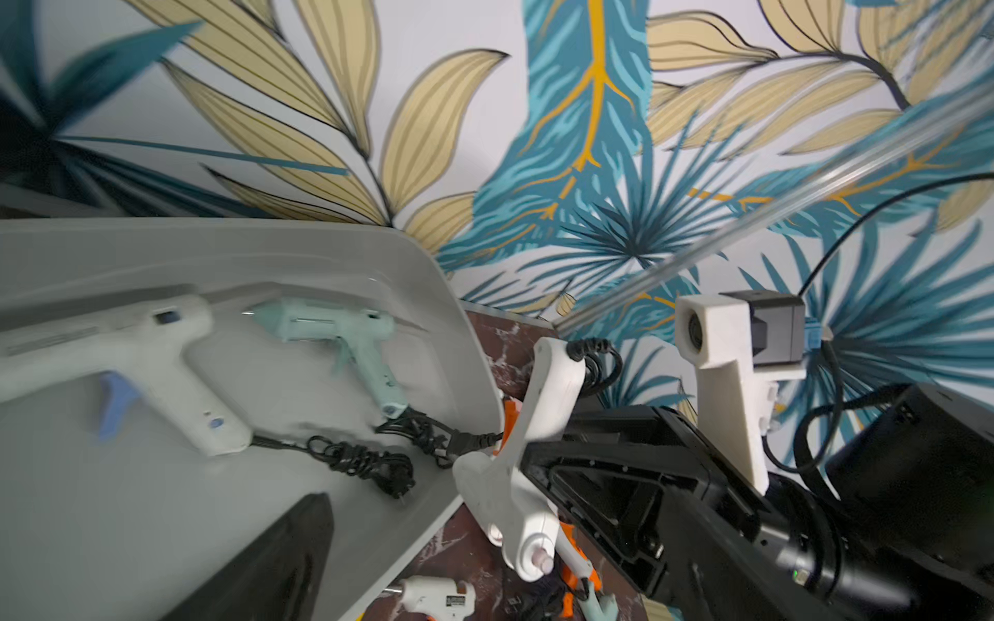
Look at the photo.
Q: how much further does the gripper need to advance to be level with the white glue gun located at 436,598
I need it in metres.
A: Around 0.145 m to go.
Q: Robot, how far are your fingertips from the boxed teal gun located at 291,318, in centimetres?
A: Roughly 35.5 cm.
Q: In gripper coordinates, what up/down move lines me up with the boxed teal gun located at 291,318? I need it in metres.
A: The up/down offset of the boxed teal gun located at 291,318 from the tool axis, in the gripper frame, is 0.089 m down.
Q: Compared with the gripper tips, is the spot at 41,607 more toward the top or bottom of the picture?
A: The spot at 41,607 is closer to the bottom edge than the gripper tips.
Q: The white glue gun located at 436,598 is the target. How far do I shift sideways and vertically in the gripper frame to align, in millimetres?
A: The gripper should go 66 mm left and 354 mm down.
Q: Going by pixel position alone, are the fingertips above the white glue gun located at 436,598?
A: Yes.
